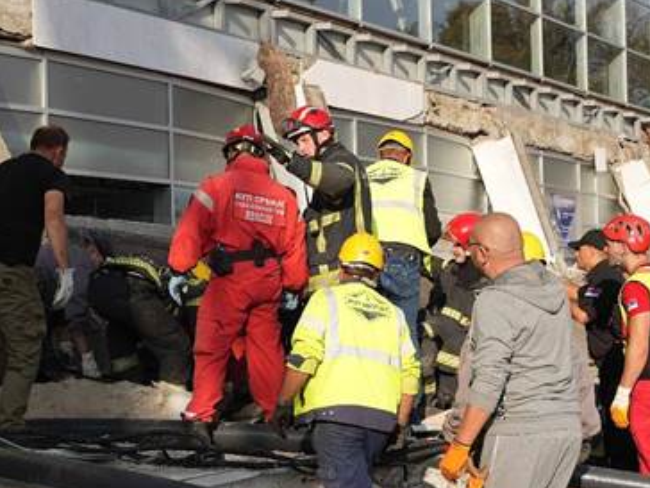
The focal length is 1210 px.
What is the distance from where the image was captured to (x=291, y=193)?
7244mm

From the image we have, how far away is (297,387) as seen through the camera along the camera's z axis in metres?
5.52

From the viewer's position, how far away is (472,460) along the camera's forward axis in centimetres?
542

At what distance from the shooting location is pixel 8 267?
635cm

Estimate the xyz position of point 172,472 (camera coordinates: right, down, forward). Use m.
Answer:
(-0.71, 1.06, 5.57)

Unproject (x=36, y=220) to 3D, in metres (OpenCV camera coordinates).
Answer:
(-1.56, -0.13, 6.48)

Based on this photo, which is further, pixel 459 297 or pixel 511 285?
pixel 459 297

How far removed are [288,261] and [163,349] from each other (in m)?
1.34

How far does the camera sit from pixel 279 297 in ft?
23.3

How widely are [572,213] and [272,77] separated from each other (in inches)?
346

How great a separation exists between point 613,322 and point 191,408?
2609 mm

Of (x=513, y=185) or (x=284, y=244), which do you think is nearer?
(x=284, y=244)

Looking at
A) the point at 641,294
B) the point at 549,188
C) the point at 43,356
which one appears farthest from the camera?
the point at 549,188

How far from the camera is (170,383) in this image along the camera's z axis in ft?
25.9

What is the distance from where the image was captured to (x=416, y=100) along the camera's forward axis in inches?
702

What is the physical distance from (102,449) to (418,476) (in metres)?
2.09

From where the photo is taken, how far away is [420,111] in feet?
58.8

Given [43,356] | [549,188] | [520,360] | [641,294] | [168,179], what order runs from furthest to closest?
[549,188] → [168,179] → [43,356] → [641,294] → [520,360]

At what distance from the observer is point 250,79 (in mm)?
14643

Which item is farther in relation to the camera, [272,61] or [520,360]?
[272,61]

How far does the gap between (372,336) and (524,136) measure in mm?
15316

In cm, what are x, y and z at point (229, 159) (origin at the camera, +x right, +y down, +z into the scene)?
(-58, -50, 728)

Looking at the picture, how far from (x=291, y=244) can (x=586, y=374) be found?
2.01 metres
